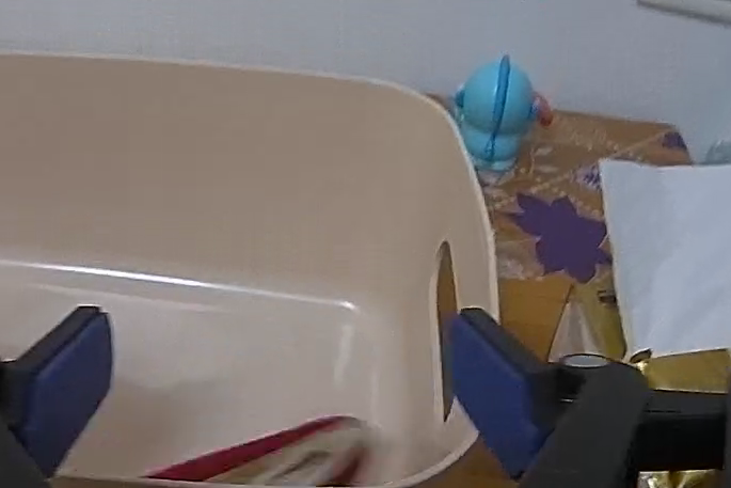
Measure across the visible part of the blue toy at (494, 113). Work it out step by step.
Physical size ≈ 4.9 cm
Opposite edges: (465, 84), (521, 139)
Size in pixels = √((521 − 465)² + (139 − 84)²) = 78 px
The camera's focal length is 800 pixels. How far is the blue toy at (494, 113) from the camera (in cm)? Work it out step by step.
Depth = focal length × physical size / size in pixels = 800 × 4.9 / 78 = 50.3 cm
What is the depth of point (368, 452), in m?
0.291
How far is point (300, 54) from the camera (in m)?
0.582
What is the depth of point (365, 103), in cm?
32.9
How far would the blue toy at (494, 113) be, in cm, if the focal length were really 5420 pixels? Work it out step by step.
Depth = focal length × physical size / size in pixels = 5420 × 4.9 / 78 = 340.5 cm
